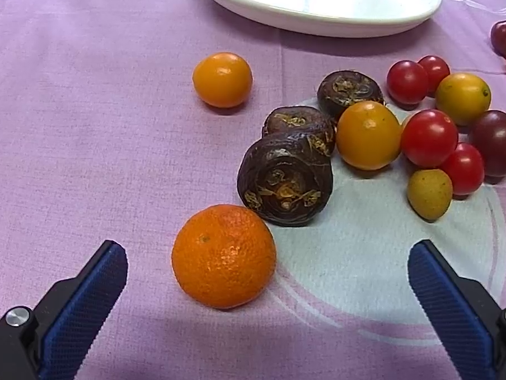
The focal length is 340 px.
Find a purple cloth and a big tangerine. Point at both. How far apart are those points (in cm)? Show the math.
Purple cloth: pixel (48, 127), depth ≈ 20.2 cm
Big tangerine: pixel (223, 256), depth ≈ 12.4 cm
Offset across the image ≈ 14.4 cm
Depth offset = 20.2 - 12.4 = 7.8 cm
Straight-line distance = √(offset across the image² + depth offset²) = √(14.4² + 7.8²) = 16.4 cm
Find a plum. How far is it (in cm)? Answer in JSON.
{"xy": [499, 143], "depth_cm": 17.2}
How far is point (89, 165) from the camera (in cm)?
18.6
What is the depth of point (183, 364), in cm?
12.3
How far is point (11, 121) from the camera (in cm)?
20.4
